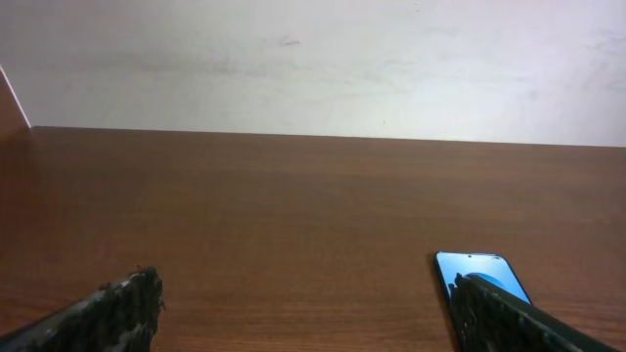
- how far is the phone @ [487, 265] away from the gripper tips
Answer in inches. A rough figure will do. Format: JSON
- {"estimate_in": 12}
